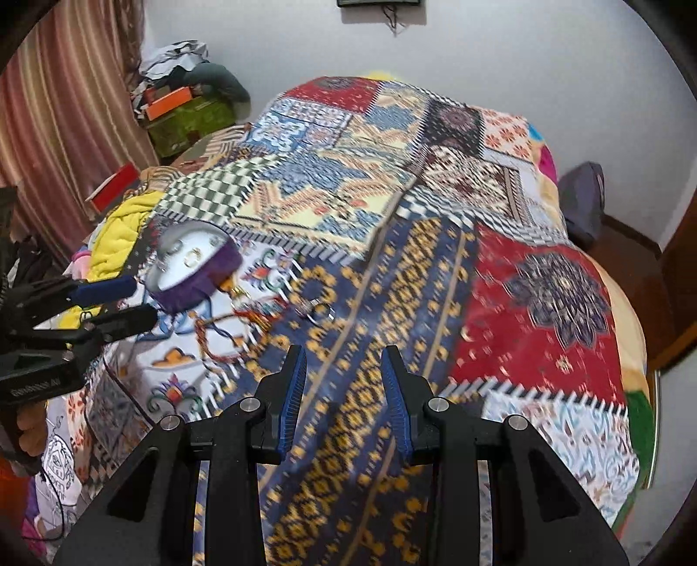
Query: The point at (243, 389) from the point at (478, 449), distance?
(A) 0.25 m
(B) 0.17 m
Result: B
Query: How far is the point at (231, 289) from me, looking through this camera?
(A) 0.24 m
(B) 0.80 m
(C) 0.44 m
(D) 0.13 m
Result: A
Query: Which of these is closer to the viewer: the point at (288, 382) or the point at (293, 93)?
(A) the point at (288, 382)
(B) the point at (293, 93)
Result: A
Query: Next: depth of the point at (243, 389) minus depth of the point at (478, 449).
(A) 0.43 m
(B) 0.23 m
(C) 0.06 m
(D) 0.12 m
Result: D
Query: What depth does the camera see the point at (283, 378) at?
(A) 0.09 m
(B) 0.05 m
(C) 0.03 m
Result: A
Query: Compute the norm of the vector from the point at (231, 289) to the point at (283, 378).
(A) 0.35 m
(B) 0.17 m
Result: B
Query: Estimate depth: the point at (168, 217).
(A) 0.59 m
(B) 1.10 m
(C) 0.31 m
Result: C
